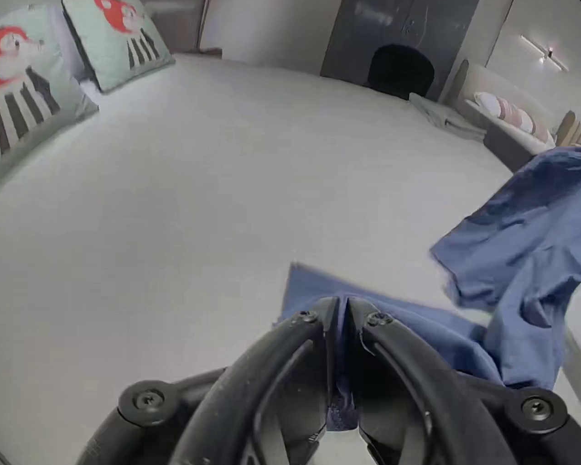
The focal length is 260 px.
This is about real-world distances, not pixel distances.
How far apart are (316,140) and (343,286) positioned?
374 mm

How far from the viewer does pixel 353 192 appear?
17.43 inches

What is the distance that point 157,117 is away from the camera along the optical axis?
1.726 ft

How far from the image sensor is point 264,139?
20.68 inches

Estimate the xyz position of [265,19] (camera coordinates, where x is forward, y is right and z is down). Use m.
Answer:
(1.960, -0.370, -2.028)

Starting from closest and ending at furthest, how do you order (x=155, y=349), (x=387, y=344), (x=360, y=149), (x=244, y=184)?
1. (x=387, y=344)
2. (x=155, y=349)
3. (x=244, y=184)
4. (x=360, y=149)

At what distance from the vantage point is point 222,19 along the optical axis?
1954 mm

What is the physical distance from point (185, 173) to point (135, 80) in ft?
1.959

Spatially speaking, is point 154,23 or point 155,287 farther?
point 154,23

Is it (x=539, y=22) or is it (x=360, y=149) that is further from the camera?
(x=539, y=22)

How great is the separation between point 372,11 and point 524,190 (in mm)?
2681

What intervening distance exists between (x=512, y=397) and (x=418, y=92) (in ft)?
6.617

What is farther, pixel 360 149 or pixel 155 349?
pixel 360 149

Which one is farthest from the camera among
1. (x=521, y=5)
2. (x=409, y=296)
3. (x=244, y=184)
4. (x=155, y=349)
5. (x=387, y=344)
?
(x=521, y=5)

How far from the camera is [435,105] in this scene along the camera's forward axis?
101.9 cm

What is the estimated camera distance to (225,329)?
252 millimetres

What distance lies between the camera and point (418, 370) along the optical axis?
0.201 ft

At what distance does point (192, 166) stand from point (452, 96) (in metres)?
3.058

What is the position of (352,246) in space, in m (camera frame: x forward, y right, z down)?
(0.354, 0.086, 0.021)

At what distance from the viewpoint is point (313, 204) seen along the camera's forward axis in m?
0.405

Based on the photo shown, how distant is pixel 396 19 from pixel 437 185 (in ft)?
8.286

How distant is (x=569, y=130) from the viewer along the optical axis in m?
2.101

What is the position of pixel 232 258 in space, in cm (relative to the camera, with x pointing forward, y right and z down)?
(31.3, -7.0, 3.3)
